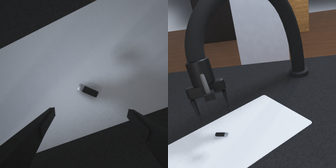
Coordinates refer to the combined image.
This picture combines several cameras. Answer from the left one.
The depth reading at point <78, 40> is 6 inches.
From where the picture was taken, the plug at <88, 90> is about 6 inches away.
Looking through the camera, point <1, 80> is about 7 inches away.
